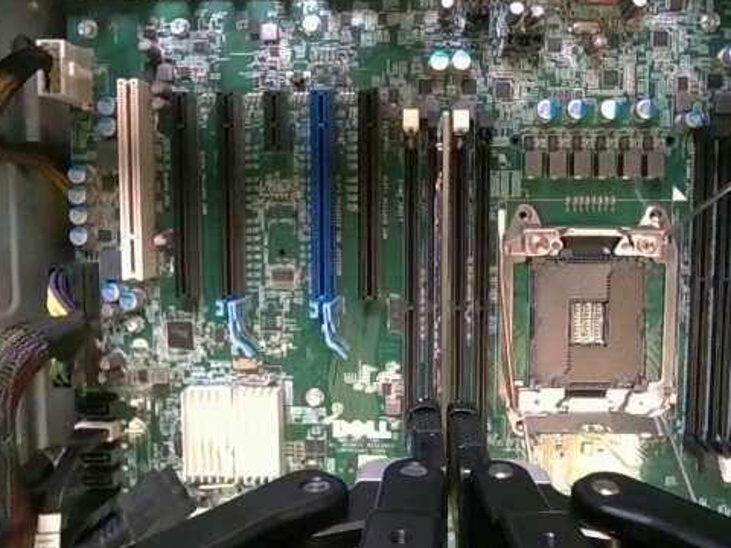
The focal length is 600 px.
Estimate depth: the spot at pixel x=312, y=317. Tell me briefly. Somewhere near 10.0 inches.
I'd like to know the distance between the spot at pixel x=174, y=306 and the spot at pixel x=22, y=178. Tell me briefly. Roughly 3.2 inches.
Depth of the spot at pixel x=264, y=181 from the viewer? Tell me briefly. Roughly 10.4 inches from the viewpoint.
